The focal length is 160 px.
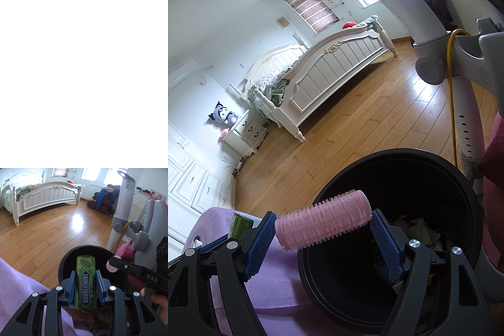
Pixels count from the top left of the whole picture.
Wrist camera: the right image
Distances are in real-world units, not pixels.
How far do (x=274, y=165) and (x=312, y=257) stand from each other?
4.901 feet

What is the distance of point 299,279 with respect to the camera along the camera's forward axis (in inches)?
9.19

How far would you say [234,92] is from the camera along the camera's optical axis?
2.503 m

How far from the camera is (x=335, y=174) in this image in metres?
0.988

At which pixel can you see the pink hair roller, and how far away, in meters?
(323,219), 0.108 meters

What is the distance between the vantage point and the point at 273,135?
7.642 ft

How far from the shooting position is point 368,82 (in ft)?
5.256

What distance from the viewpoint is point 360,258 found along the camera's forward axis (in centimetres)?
33.7

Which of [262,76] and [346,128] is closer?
[346,128]

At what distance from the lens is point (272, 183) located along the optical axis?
1.400 meters

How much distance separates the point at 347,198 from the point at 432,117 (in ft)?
3.151

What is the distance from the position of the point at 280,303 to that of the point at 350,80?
226.9 cm

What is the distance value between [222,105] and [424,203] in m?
3.340

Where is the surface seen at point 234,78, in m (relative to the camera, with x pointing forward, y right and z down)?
(2.396, -2.040, -1.868)

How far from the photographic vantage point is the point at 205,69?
1.929 m

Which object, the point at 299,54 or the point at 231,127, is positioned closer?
the point at 231,127

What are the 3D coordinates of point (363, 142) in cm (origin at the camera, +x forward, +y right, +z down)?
(102.3, 18.0, -16.4)

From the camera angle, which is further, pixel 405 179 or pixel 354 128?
pixel 354 128

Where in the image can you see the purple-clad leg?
(275,281)

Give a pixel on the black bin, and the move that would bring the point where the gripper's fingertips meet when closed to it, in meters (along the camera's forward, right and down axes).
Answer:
(399,165), offset (0.127, 0.118, -0.045)
